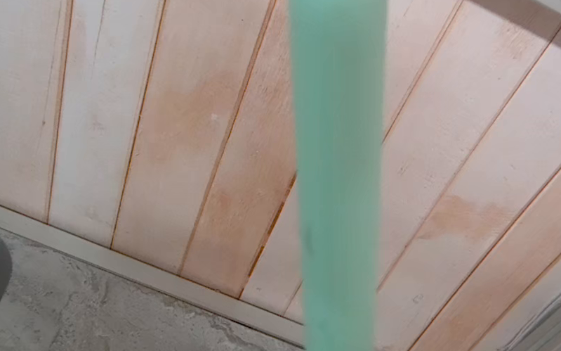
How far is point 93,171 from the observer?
45.1 centimetres

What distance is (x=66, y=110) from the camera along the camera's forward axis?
1.383 ft

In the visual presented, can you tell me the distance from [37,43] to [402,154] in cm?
29.8

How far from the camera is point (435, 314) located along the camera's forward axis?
0.463 metres

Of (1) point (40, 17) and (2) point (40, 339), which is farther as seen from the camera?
(2) point (40, 339)

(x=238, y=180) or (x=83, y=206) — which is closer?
(x=238, y=180)

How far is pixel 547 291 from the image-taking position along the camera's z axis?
1.370 ft

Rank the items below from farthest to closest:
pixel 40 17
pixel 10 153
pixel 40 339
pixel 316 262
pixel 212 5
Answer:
pixel 10 153 → pixel 40 339 → pixel 40 17 → pixel 212 5 → pixel 316 262

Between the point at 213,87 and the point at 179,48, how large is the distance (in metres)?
0.036

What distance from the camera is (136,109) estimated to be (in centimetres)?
40.4

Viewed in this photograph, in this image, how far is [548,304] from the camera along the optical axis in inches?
16.78

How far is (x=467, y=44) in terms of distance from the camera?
1.006 feet

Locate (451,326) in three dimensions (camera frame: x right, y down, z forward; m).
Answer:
(0.175, 0.142, 0.467)

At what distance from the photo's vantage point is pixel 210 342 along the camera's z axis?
45.0cm

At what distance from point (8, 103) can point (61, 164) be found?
0.206 feet

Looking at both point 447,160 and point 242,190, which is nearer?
point 447,160

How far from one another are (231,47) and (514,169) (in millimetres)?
237

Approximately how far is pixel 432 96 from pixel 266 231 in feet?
0.631

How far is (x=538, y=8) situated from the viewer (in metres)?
0.285

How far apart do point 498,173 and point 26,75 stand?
0.391 m

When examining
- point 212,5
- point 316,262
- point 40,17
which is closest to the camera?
point 316,262

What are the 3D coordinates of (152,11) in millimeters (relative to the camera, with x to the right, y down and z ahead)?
(-91, -113, 355)

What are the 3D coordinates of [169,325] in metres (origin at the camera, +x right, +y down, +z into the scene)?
(-0.096, 0.124, 0.449)
